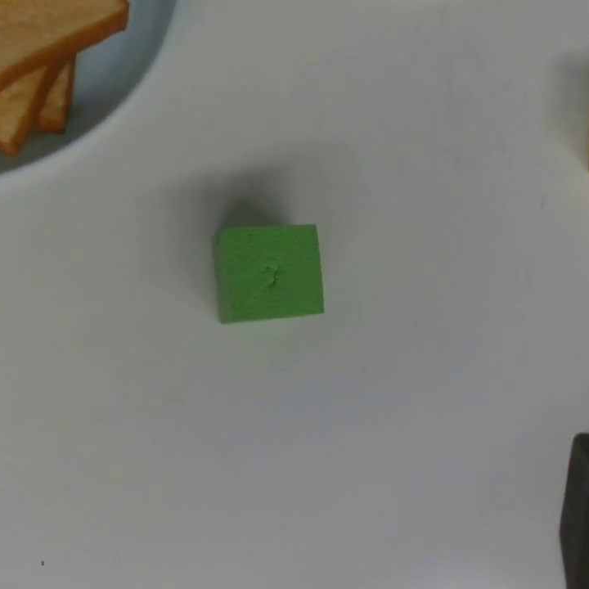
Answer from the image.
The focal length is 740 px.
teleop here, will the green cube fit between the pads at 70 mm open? Yes.
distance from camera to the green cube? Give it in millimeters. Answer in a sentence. From the look of it, the green cube is 263 mm from the camera.
